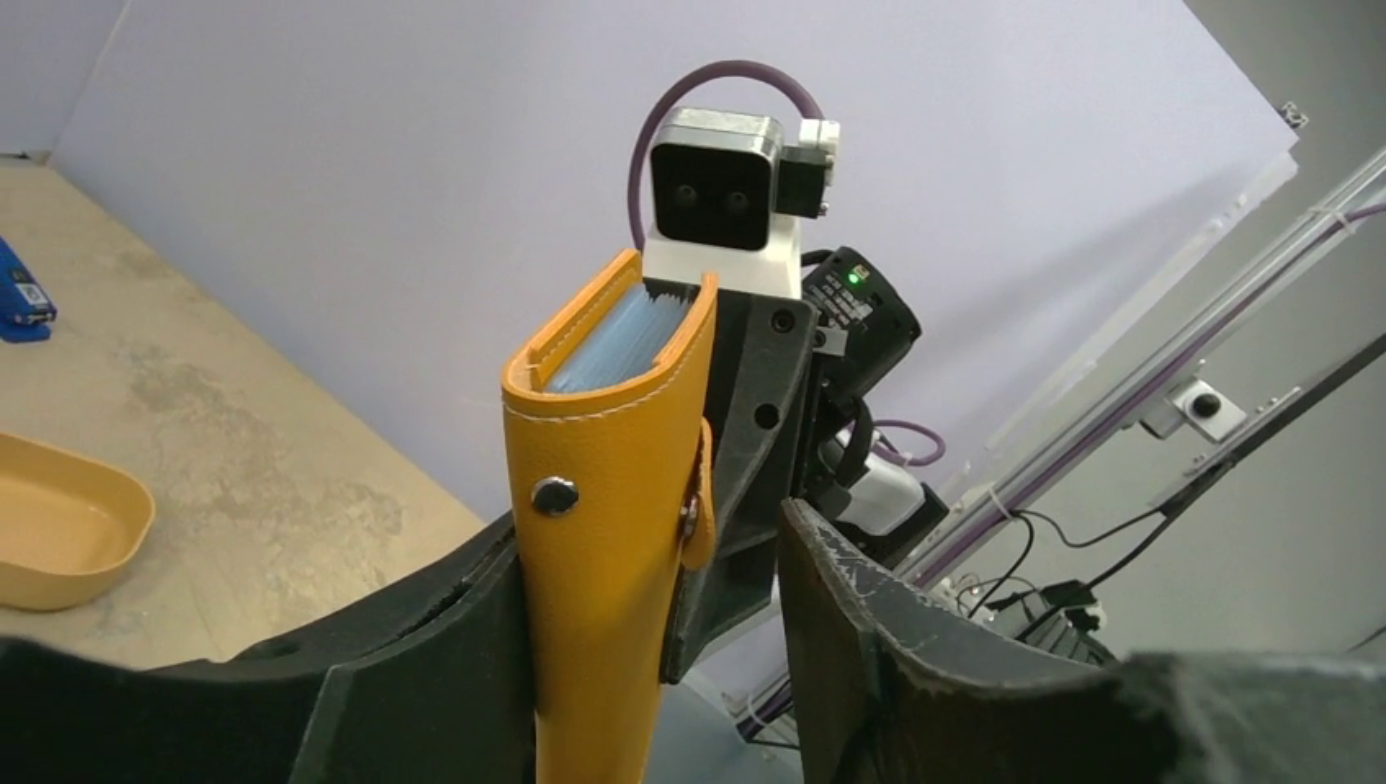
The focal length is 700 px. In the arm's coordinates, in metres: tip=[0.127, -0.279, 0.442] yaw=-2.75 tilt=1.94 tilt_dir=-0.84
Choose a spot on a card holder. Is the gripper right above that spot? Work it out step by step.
Card holder: at (608, 445)
Spot straight below the gripper: (667, 517)
Error right in the picture ≈ -0.025 m
Error up in the picture ≈ -0.035 m (measured in the arm's xy plane; from this camera angle, the point appears above the landing spot)
Picture right, in the arm's axes = (cos(yaw), sin(yaw)) = (cos(-2.75), sin(-2.75)) = (-0.924, -0.382)
Picture up, in the arm's axes = (-sin(yaw), cos(yaw)) = (0.382, -0.924)
Move = error right × picture right + error up × picture up = -0.025 × (-0.924, -0.382) + (-0.035) × (0.382, -0.924) = (0.010, 0.042) m
New position = tip + move = (0.127, -0.279) + (0.010, 0.042) = (0.137, -0.237) m
Distance to move = √(0.010² + 0.042²) = 0.043 m
Lined up (within 0.02 m)? 0.043 ≥ 0.02, so no
